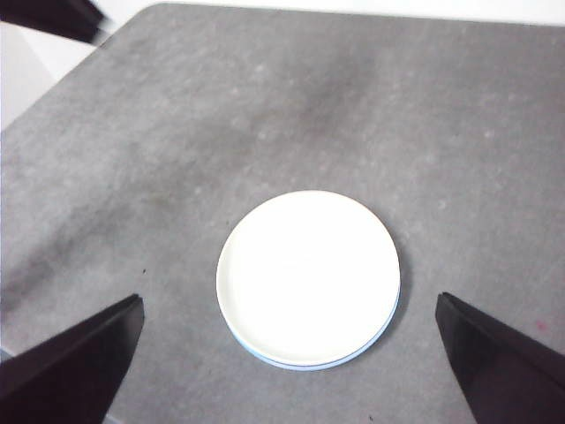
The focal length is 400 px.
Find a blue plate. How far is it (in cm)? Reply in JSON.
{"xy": [374, 339], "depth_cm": 39.8}
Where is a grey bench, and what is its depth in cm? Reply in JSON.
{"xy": [264, 114], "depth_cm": 65.0}
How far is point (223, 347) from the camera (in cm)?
43.7
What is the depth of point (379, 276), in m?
0.442
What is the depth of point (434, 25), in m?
0.705
